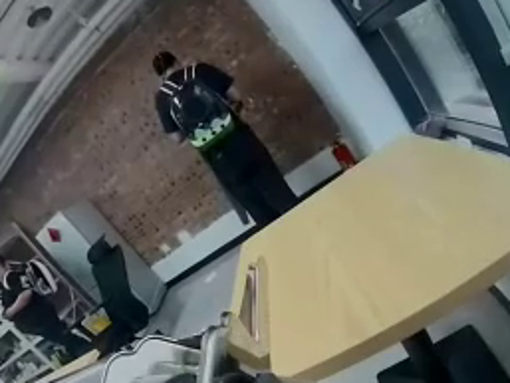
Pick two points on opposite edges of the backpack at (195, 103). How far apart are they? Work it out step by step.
Actual size ≈ 44.8 cm
Edges: (181, 82), (219, 140)
Size in the image = √((219 − 181)² + (140 − 82)²) = 69 px
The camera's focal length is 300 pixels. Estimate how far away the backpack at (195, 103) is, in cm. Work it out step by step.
Depth = focal length × actual size / size in the image = 300 × 44.8 / 69 = 194.8 cm
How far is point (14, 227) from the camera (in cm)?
365.4
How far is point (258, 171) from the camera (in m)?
2.079
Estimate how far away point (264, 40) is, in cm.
253.8
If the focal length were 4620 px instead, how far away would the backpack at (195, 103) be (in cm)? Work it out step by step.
Depth = focal length × actual size / size in the image = 4620 × 44.8 / 69 = 2999.7 cm
